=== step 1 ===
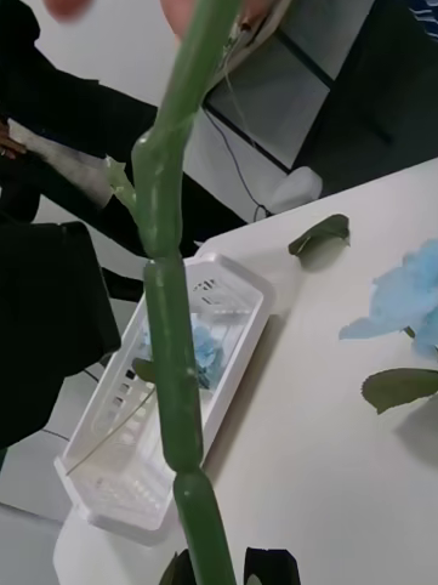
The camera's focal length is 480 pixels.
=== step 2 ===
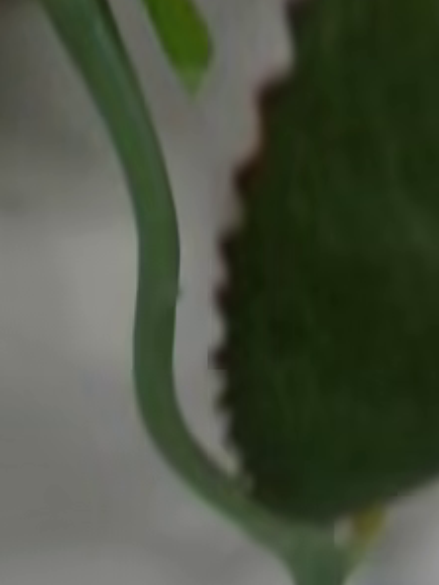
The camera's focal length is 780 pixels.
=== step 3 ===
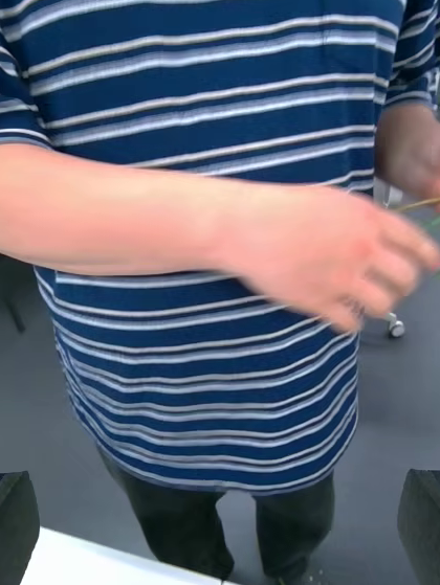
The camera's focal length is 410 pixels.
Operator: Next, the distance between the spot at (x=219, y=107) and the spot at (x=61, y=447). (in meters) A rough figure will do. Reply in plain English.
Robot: Straight line: 1.5 metres.
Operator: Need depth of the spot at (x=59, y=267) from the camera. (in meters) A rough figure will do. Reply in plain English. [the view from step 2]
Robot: Close to 0.1 metres.
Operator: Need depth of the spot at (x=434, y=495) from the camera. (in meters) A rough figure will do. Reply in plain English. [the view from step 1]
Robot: The spot at (x=434, y=495) sits about 0.3 metres away.
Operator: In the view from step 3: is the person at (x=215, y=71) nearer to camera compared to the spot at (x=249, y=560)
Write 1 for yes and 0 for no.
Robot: 1
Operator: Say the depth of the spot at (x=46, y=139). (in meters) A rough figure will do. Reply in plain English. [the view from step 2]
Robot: Approximately 0.1 metres.
